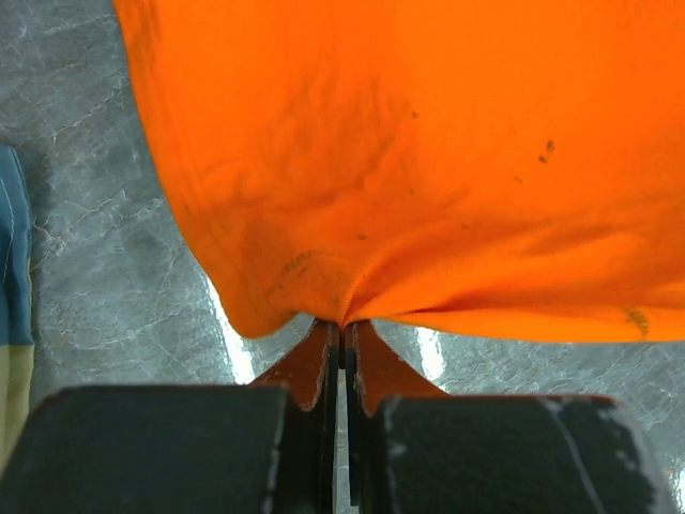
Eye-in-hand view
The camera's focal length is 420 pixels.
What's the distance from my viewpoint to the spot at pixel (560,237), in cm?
25.3 centimetres
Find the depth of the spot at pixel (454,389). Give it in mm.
278 millimetres
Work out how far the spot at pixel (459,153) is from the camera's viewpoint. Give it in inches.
10.0 inches
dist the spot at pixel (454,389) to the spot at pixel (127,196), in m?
0.232 metres
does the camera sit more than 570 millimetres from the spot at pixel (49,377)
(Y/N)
N
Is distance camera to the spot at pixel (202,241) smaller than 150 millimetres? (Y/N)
N
